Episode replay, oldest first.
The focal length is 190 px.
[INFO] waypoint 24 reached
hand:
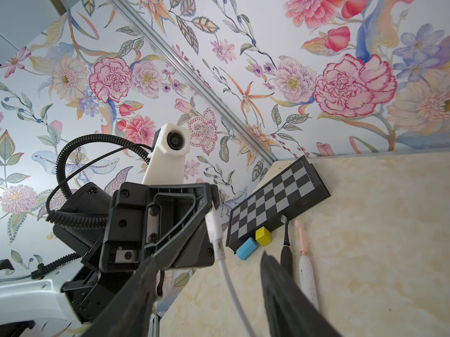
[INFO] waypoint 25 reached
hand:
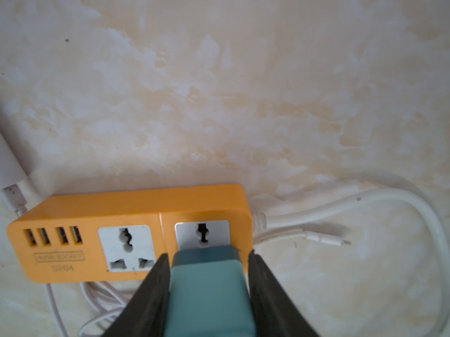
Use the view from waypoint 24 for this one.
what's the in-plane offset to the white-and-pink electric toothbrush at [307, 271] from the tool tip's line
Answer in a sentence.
The sideways and vertical offset from the gripper's axis to the white-and-pink electric toothbrush at [307, 271] is 17.9 cm to the right and 23.9 cm down.
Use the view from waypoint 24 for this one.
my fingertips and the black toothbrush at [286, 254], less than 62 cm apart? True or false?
true
